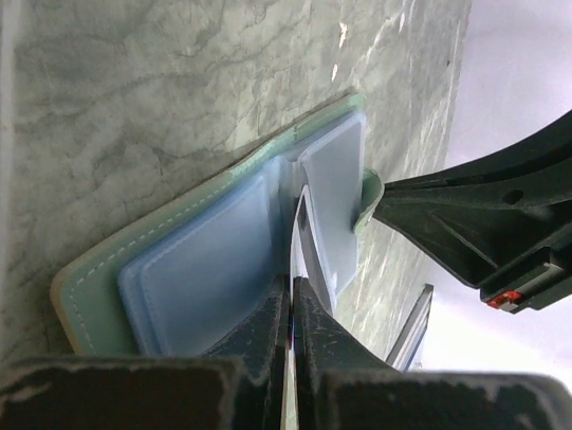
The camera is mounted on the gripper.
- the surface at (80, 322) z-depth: 8.9 centimeters.
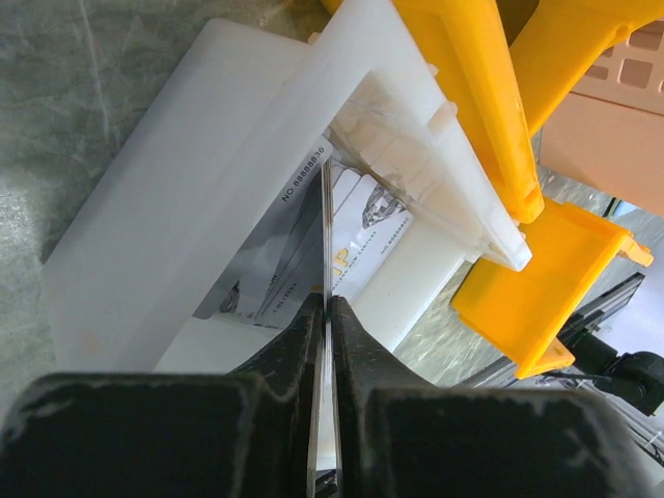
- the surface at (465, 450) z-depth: 3.6 centimeters.
